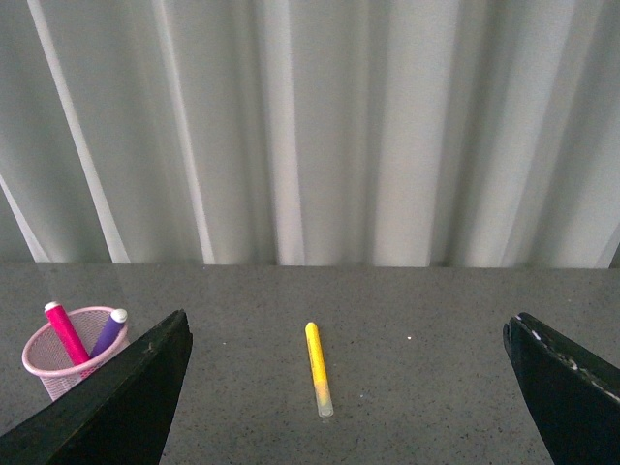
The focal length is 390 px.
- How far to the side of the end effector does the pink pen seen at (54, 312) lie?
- 26.2 centimeters to the left
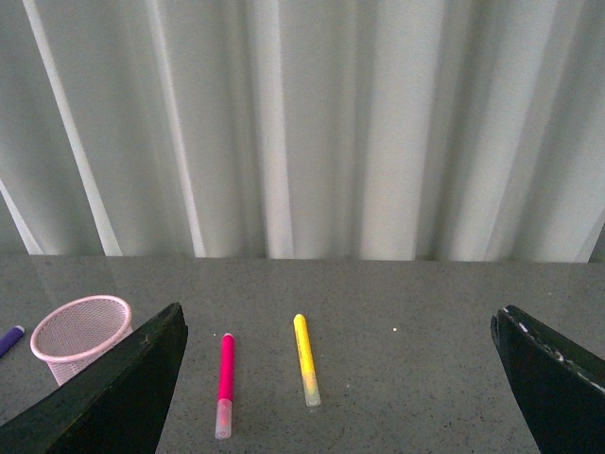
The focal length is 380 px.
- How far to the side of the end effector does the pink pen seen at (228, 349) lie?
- 10.0 centimeters to the left
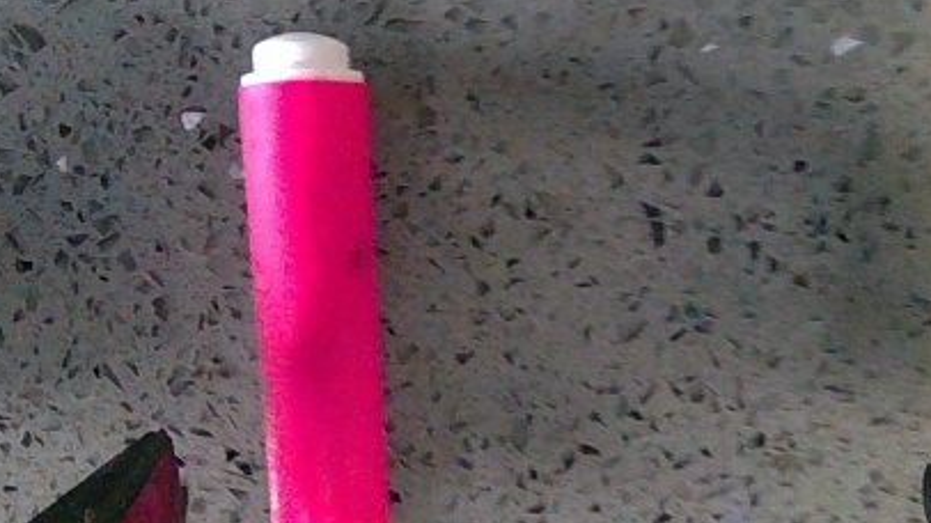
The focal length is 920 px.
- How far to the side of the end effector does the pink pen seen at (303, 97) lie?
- 2.7 centimeters to the left
